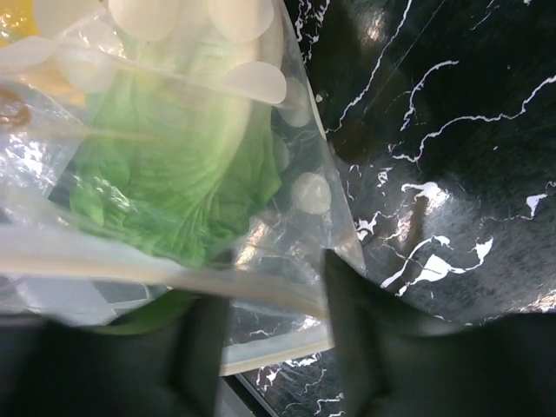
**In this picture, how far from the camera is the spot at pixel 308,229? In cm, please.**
23.6 centimeters

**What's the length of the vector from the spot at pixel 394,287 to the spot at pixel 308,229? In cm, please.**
6.8 centimeters

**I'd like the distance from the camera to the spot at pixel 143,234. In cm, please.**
18.8 centimeters

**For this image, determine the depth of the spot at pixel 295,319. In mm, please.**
285 millimeters

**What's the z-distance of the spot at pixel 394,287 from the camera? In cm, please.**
21.9 centimeters

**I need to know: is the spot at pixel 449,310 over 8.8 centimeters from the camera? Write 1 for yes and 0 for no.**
1

